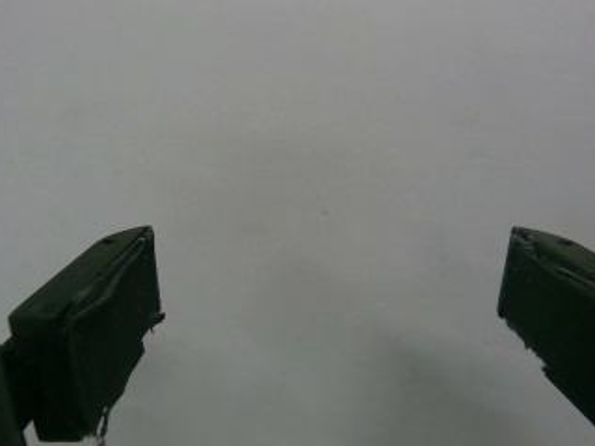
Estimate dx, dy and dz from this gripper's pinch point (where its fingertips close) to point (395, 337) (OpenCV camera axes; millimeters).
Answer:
(24, 29, 20)

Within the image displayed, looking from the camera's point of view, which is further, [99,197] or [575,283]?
[99,197]

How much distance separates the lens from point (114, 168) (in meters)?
0.161

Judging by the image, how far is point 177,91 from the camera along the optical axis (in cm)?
18.5

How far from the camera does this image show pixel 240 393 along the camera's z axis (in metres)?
0.121

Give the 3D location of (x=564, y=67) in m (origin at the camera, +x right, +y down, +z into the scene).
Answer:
(0.136, -0.079, 0.206)

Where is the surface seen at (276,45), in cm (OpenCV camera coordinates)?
(-1.1, -9.1, 20.5)

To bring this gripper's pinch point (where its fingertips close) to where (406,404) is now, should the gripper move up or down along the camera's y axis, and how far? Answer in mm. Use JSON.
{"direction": "down", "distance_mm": 46}

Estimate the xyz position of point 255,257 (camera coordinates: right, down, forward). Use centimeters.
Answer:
(-1.5, 1.2, 14.4)

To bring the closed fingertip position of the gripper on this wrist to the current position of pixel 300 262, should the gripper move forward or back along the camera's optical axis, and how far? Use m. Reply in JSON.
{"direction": "forward", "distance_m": 0.032}

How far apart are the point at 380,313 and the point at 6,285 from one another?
12.7cm

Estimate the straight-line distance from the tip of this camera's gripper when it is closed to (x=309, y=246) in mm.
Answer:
35

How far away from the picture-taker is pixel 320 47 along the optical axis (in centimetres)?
20.6

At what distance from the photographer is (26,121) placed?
0.562 feet

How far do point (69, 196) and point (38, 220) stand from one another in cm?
1.4

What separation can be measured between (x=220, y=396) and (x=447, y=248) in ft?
0.310

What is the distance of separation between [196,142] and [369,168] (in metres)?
0.073

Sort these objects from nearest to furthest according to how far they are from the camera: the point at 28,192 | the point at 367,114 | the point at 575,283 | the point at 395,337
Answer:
the point at 575,283 → the point at 395,337 → the point at 28,192 → the point at 367,114

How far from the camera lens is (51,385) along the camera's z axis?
0.202 ft

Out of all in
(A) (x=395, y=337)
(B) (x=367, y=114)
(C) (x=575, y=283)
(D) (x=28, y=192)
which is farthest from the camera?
(B) (x=367, y=114)

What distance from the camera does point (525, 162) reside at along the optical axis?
0.567 feet

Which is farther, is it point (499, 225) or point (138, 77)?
point (138, 77)

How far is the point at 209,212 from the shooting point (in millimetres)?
153

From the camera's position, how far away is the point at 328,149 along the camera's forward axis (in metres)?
0.171

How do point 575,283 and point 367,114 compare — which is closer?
point 575,283

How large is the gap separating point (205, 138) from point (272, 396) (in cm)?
10.7

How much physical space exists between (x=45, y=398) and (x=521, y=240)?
92 mm
